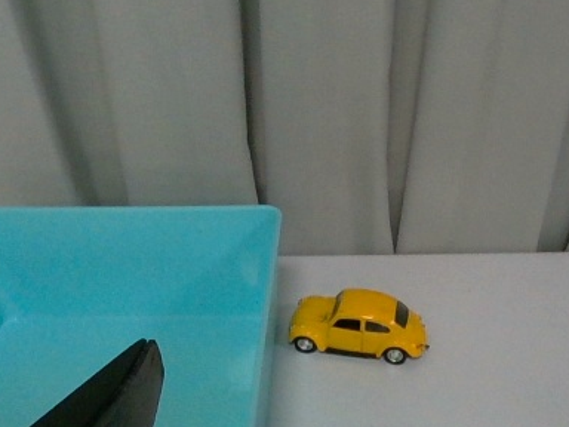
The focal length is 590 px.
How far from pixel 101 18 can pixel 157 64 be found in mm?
49

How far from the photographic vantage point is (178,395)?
425 millimetres

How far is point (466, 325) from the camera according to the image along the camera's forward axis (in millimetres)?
472

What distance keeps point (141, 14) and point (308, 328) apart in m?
0.259

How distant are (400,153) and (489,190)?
8.7 centimetres

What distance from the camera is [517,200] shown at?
1.699 ft

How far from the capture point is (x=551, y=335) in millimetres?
458

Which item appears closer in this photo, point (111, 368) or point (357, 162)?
point (111, 368)

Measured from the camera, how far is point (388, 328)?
0.424 m

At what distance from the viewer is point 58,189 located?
522mm

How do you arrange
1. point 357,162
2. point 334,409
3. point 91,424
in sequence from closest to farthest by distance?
point 91,424
point 334,409
point 357,162

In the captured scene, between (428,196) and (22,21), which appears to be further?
(428,196)

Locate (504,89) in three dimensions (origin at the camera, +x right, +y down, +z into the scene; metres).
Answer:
(0.174, -0.098, 0.453)

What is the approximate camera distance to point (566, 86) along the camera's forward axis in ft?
1.482

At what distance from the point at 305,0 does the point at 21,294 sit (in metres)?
0.321

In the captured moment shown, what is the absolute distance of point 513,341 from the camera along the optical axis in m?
0.455

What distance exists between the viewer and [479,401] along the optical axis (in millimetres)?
409

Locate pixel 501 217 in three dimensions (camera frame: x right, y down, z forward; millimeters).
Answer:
(200, 4, 529)

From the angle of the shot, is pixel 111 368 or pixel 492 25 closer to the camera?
pixel 111 368

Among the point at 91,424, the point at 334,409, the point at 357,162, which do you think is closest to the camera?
the point at 91,424

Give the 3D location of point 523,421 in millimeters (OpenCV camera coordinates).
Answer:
(165, 144, 392)

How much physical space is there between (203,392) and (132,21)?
10.69 inches

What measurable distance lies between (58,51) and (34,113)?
0.171ft
